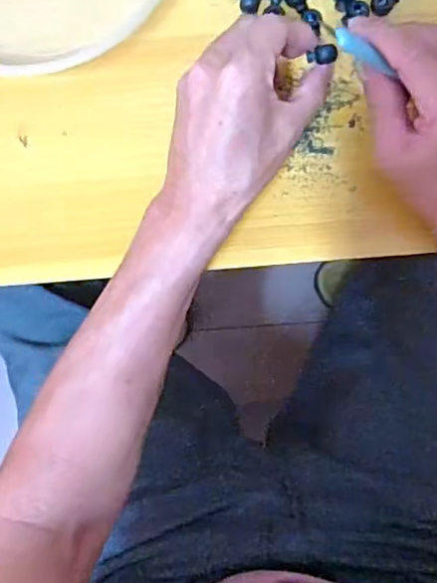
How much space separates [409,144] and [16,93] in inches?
10.86

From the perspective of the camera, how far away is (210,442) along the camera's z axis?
1.927ft

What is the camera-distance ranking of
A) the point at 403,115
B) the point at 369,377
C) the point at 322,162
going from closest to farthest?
the point at 403,115, the point at 322,162, the point at 369,377

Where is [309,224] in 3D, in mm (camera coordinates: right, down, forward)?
(64, -49, 412)

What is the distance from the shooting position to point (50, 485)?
0.336 meters

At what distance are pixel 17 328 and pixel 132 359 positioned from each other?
284 mm

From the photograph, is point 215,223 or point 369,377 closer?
point 215,223

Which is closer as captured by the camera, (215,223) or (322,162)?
(215,223)

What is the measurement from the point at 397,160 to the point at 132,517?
1.285ft

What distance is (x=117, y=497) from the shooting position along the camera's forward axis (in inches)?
14.53

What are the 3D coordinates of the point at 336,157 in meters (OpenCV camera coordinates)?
(0.084, -0.096, 0.409)

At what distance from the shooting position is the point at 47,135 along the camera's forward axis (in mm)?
419

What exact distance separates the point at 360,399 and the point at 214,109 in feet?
1.209

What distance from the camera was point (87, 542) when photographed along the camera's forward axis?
0.358 meters

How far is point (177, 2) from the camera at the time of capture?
40.7 cm

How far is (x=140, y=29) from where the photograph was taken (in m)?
0.411

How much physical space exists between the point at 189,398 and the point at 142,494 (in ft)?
0.365

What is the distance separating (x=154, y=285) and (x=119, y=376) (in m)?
0.059

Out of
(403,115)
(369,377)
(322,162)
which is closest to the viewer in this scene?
(403,115)

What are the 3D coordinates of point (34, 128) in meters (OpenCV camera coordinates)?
(-0.136, -0.121, 0.418)

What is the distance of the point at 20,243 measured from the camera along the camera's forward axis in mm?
438

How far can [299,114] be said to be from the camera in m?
0.354

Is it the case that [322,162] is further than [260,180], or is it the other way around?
[322,162]
